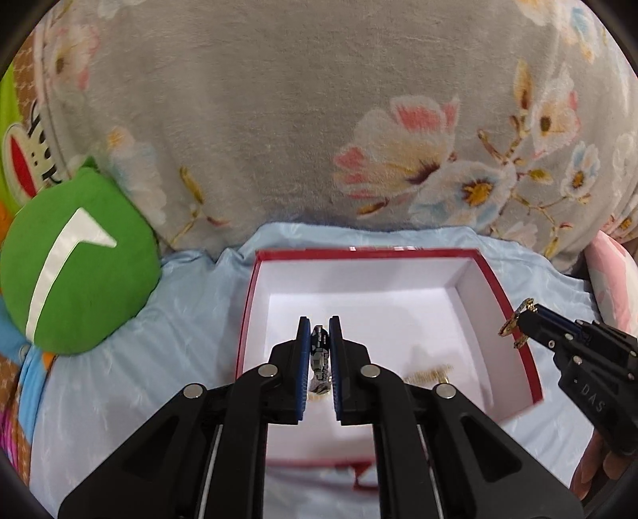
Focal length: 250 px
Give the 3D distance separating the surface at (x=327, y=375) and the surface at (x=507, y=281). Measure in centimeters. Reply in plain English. The surface at (x=327, y=375) and the surface at (x=507, y=281) sit about 43.8 cm from each other.
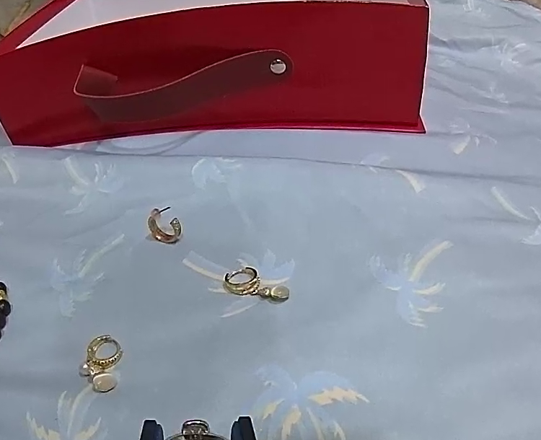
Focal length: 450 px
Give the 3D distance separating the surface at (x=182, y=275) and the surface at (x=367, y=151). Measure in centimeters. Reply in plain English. The surface at (x=182, y=275) and the surface at (x=367, y=151) sit about 14.7 cm from each other.
